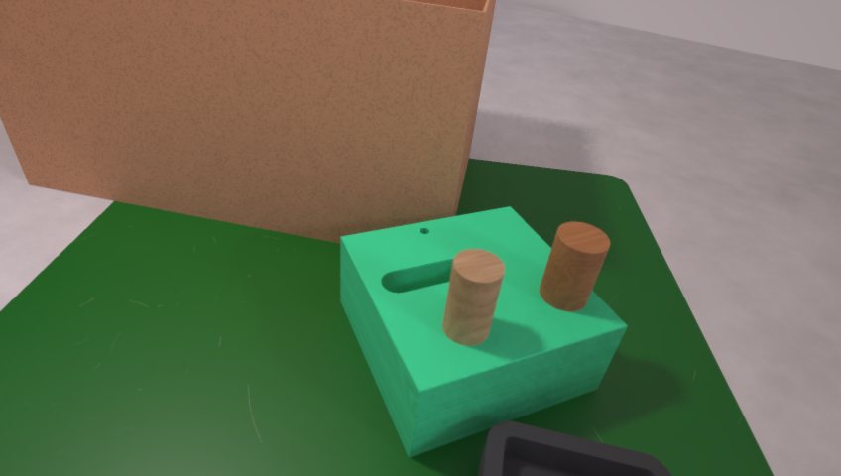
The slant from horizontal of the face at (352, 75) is 90°.
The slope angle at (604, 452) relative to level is 1°.
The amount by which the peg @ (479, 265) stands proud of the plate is 41mm.
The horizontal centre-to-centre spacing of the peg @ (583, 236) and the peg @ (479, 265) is 64mm.
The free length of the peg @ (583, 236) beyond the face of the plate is 40mm.
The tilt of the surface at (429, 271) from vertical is 0°.
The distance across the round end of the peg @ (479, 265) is 24mm.
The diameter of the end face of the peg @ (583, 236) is 27mm.
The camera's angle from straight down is 53°.
